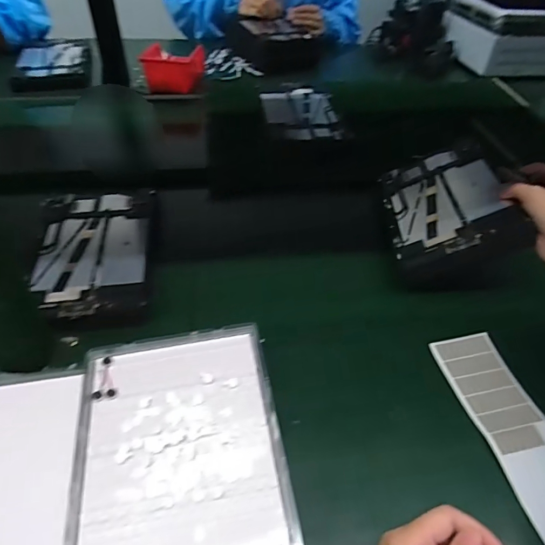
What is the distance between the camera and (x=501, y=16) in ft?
3.29

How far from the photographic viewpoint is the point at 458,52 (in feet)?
3.79

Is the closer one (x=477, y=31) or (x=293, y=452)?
(x=293, y=452)

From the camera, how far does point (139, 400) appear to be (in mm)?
387

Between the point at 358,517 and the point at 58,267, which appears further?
the point at 58,267

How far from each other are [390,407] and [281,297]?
192mm

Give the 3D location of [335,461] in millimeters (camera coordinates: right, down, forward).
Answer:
(56, 168, 381)

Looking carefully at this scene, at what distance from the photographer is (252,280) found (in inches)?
21.98

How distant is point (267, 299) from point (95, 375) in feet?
0.73

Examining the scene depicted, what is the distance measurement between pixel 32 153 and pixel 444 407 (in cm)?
151.7

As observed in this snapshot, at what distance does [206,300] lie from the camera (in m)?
0.53

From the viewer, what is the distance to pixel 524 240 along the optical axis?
1.587 ft

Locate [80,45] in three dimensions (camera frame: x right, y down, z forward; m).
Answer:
(-0.478, -0.565, 1.062)

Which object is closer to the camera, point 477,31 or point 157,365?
point 157,365

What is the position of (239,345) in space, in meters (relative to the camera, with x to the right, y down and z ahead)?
(-0.033, 0.073, 0.429)

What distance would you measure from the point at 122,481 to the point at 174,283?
9.66 inches

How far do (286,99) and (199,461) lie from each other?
28.34 inches

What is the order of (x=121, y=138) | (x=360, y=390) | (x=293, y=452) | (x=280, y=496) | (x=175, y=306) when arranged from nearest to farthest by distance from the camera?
(x=280, y=496) → (x=293, y=452) → (x=360, y=390) → (x=175, y=306) → (x=121, y=138)

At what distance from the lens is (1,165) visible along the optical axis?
1393mm

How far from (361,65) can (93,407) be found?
1132 mm

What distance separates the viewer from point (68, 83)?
97.2 centimetres

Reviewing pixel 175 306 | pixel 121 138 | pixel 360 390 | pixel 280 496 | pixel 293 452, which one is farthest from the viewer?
pixel 121 138

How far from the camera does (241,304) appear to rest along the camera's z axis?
1.773 feet
